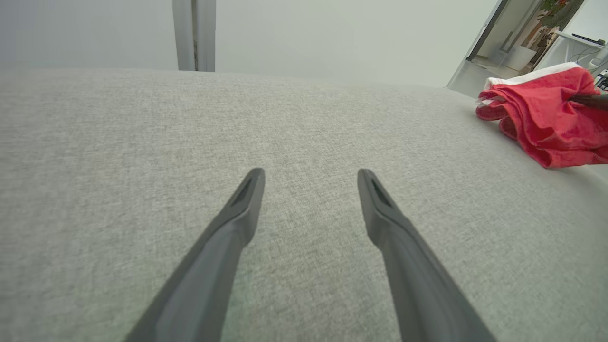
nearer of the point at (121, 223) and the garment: The point at (121, 223)
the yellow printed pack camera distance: Not visible
